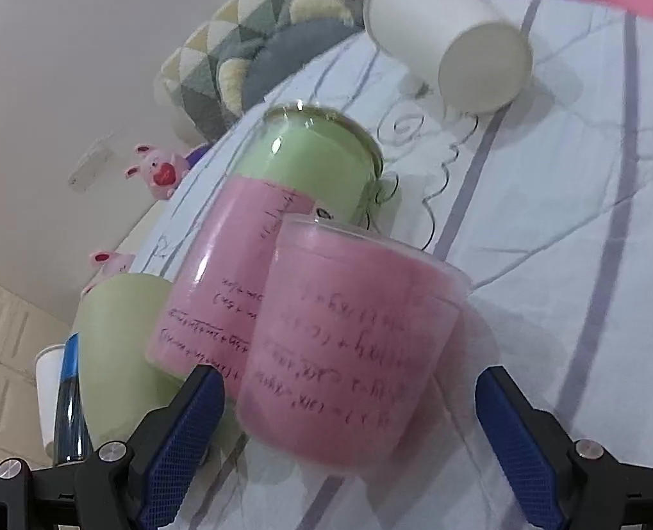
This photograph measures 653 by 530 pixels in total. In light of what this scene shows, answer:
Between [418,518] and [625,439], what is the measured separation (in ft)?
0.222

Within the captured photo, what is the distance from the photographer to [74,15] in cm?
80.5

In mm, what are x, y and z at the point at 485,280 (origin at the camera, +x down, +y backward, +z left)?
(6, -132, -56)

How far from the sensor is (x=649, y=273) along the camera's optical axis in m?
0.091

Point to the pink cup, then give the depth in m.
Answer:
(348, 335), 0.098 m

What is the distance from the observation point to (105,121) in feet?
3.587

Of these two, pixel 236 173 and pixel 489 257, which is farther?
pixel 236 173

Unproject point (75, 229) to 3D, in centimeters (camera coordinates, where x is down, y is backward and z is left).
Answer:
(-14.5, -136.9, 102.3)

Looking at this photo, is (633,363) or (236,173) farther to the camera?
(236,173)

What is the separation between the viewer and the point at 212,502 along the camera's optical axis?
0.162 m

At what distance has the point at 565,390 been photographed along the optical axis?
95 millimetres

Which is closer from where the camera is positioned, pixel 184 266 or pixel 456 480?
pixel 456 480

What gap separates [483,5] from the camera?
0.143m

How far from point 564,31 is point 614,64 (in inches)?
1.90

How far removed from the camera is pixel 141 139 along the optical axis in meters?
1.174

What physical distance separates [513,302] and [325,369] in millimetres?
68

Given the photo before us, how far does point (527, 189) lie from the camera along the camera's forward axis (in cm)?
13.8

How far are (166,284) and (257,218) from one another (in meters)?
0.098
